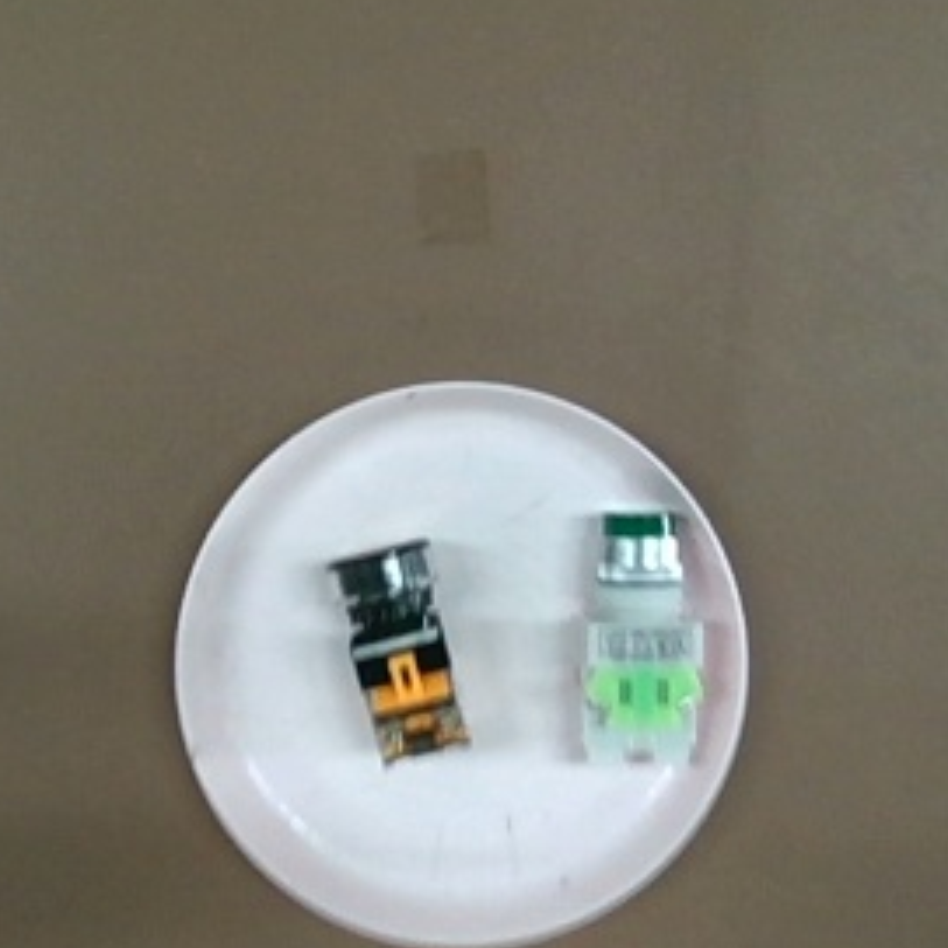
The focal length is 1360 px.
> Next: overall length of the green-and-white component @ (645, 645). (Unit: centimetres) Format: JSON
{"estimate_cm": 8.1}
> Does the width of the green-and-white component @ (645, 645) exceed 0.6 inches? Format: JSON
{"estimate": true}
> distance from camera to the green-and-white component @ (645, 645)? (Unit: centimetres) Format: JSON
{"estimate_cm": 42.6}
